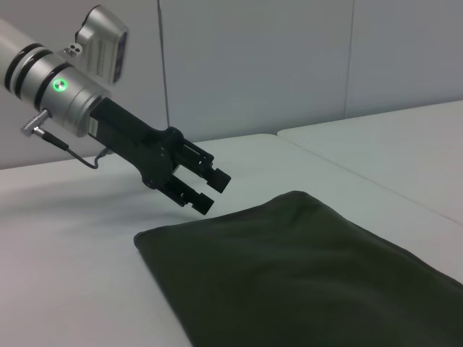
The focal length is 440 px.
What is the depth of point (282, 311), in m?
0.345
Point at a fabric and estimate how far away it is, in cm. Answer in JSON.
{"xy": [282, 272], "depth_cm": 39.4}
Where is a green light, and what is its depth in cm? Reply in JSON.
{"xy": [60, 84], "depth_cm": 44.3}
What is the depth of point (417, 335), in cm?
32.0
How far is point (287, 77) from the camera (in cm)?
85.9
